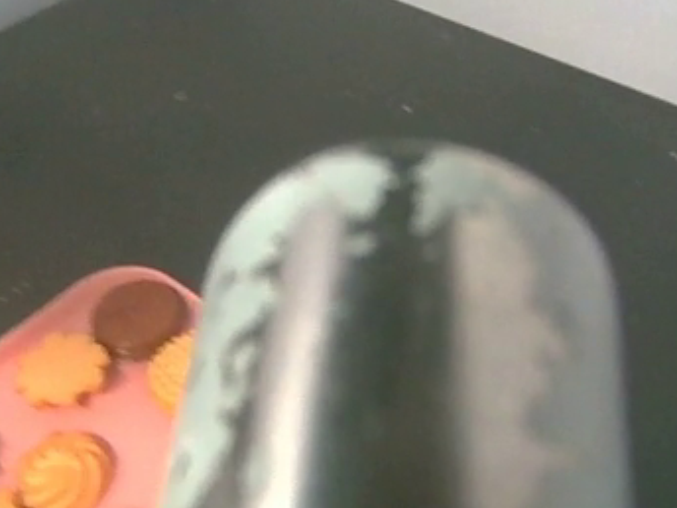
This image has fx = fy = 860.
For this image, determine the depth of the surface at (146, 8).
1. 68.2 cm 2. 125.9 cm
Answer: 1
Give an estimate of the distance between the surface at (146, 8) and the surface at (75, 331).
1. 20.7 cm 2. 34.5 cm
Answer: 2
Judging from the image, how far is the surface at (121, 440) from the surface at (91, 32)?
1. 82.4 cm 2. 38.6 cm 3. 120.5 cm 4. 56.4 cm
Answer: 2
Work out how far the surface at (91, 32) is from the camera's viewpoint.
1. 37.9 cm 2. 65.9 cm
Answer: 2
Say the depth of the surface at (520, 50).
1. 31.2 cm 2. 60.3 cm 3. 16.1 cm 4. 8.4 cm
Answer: 2
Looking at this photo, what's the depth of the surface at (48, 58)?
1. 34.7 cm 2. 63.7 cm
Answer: 2
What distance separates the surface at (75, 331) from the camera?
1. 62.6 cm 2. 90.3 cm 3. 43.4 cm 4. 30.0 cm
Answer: 3
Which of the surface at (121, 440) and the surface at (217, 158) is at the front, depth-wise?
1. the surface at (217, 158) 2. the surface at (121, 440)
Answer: 2
